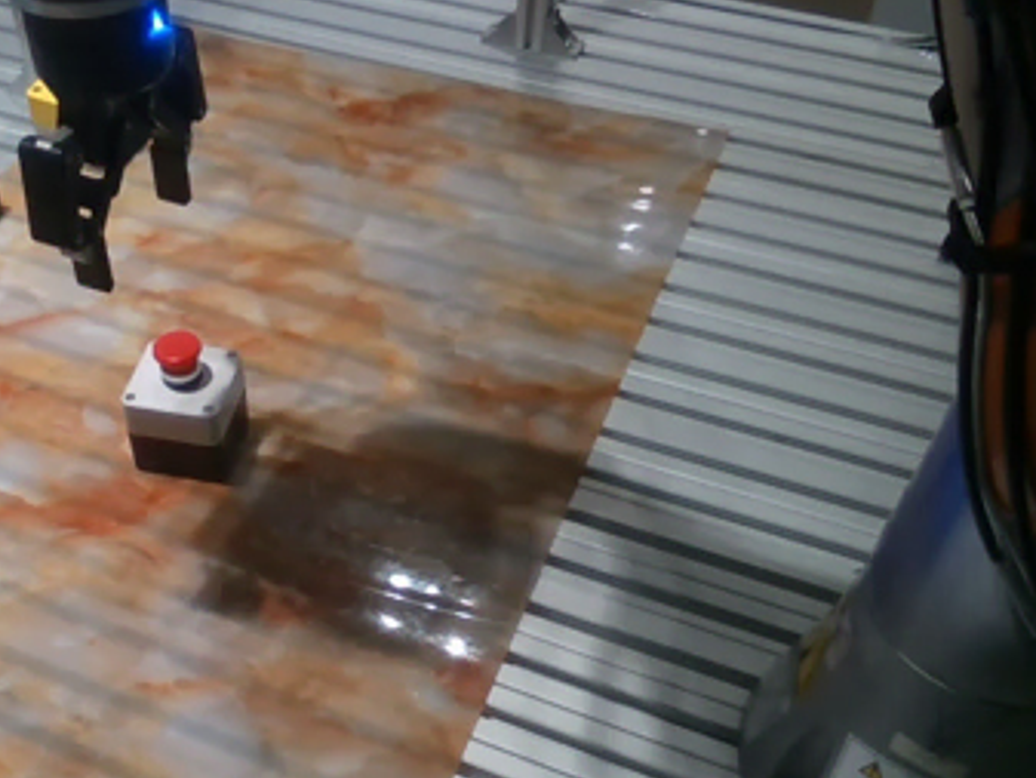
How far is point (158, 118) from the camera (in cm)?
77.5
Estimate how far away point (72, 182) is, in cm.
73.3
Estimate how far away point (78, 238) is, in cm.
75.4
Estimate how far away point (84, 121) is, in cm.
73.3
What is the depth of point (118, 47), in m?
0.705
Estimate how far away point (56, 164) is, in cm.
71.8
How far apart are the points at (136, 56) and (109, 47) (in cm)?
1.6
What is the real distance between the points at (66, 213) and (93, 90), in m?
0.064
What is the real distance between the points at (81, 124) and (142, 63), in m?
0.046
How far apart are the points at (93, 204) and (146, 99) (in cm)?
6.4
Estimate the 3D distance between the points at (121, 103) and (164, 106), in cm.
3.2
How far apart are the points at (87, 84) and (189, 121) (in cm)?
12.2
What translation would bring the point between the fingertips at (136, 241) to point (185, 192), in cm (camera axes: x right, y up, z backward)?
2.8, 3.2, -1.2
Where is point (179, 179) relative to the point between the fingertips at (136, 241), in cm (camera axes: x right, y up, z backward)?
2.5, 3.8, -0.8
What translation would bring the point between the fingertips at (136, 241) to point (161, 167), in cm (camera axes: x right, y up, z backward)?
1.4, 4.6, -0.8
